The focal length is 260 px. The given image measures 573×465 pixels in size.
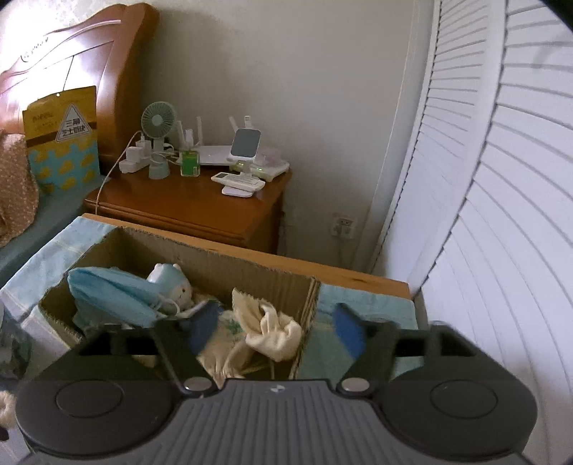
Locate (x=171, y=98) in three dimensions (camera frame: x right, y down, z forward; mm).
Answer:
(-366, -509, 763)

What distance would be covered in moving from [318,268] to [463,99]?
381mm

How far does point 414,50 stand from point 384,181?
417mm

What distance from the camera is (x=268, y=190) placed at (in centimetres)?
65.8

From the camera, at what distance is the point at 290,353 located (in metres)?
0.176

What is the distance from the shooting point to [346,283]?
1.074 ft

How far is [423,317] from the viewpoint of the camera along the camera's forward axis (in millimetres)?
313

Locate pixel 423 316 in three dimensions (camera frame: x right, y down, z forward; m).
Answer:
(0.198, 0.095, 0.316)

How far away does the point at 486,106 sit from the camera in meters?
0.201

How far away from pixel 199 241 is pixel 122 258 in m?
0.122

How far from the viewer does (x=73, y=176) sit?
0.623 meters

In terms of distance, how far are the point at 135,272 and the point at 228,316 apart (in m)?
0.143

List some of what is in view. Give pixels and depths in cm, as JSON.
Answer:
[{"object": "knotted cream cloth", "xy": [270, 331], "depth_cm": 18.5}]

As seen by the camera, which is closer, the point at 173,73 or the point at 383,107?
the point at 383,107

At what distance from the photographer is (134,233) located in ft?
0.850

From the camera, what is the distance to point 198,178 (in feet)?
2.235

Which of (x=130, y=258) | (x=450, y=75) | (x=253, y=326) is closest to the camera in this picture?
(x=253, y=326)

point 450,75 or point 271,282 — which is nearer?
point 271,282
